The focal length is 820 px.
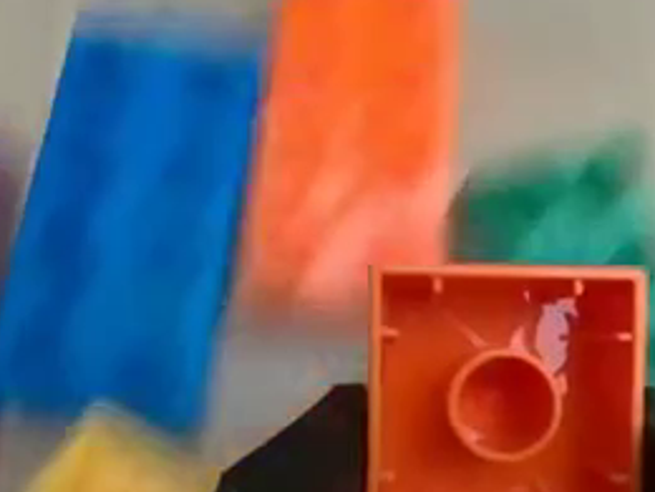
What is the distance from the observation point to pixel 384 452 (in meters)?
0.093

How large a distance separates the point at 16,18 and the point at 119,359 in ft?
0.254

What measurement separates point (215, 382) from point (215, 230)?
0.096ft

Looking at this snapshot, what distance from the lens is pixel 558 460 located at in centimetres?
9.2

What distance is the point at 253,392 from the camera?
14.7 centimetres

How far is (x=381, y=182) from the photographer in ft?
0.454

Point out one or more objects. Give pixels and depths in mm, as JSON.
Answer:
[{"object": "small orange square block", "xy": [505, 407], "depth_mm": 93}]

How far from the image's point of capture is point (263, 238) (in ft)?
0.442

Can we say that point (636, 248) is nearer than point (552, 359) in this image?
No

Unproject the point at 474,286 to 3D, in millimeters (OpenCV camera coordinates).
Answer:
(17, 5, 95)

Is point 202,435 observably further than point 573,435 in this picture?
Yes

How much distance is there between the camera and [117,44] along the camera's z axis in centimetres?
14.4

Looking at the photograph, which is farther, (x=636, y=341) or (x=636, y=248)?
(x=636, y=248)

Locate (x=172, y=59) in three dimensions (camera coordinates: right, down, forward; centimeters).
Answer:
(-2.6, -3.1, 14.4)

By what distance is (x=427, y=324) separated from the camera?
0.096 meters

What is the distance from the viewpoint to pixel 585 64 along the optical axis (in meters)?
0.171

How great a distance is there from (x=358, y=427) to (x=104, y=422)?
5.1cm

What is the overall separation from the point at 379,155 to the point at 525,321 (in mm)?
53
